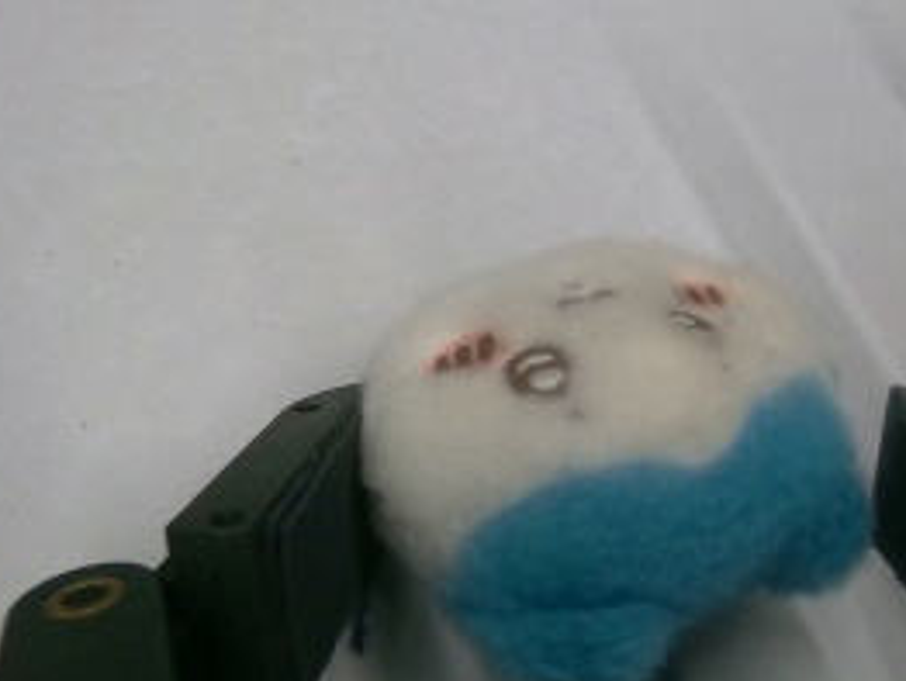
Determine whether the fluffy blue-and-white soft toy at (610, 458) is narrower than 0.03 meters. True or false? False.
